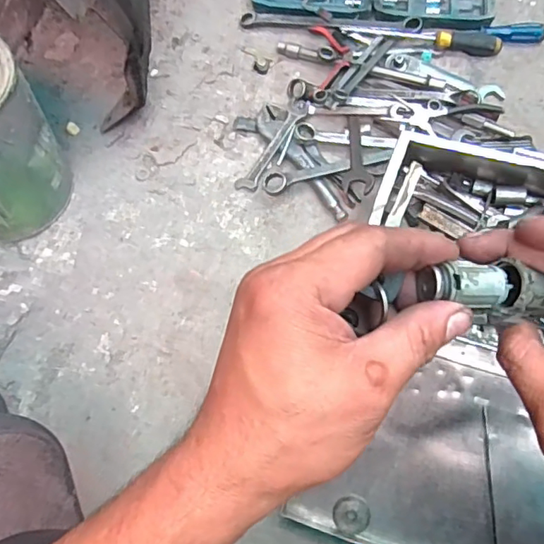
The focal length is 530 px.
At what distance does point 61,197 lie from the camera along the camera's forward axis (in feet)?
2.424

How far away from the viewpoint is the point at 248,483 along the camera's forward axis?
192 mm

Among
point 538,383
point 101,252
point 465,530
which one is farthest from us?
point 101,252

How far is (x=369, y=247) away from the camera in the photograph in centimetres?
20.1

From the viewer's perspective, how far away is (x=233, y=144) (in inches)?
31.61

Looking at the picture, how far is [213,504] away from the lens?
19.4cm

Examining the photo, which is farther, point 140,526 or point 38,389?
point 38,389

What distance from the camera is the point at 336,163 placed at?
756mm

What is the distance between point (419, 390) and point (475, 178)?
0.989ft

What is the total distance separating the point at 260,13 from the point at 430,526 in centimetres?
79.0

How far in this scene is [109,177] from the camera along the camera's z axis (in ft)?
2.560

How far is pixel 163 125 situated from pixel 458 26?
0.493 meters

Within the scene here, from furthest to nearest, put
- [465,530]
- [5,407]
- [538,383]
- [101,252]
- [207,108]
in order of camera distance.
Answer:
[207,108] > [101,252] > [5,407] > [465,530] > [538,383]

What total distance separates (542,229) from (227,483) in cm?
16.9

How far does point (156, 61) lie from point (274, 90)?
0.628 feet

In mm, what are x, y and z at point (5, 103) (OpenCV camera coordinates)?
(-274, -175, 589)

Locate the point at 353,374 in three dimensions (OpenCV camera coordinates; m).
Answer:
(0.030, 0.038, 0.191)

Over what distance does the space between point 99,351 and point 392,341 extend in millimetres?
546

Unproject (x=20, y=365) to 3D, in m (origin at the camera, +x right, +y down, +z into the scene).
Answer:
(-0.294, 0.111, 0.663)

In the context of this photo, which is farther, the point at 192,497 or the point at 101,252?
the point at 101,252

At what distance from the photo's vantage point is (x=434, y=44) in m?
0.823

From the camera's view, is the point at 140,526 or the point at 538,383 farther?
the point at 538,383

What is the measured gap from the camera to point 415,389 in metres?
0.560
